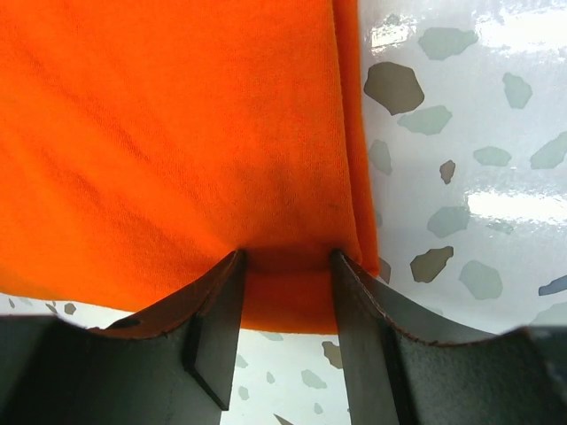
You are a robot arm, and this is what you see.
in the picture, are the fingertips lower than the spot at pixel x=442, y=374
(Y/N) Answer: N
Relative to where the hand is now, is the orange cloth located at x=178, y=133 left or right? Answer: Left
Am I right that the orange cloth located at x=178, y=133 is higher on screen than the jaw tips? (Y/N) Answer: Y
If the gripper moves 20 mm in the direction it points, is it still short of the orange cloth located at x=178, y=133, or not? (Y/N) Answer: Y
